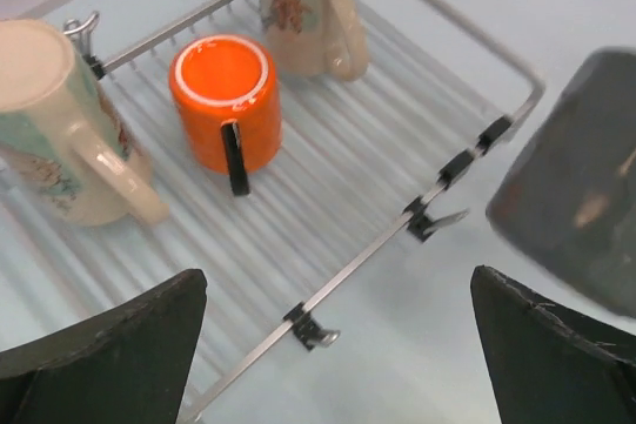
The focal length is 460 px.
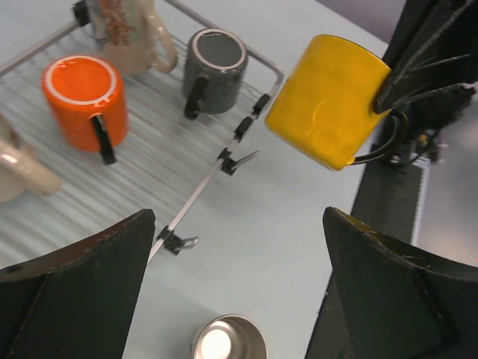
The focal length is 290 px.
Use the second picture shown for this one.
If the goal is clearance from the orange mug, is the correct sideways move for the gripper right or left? right
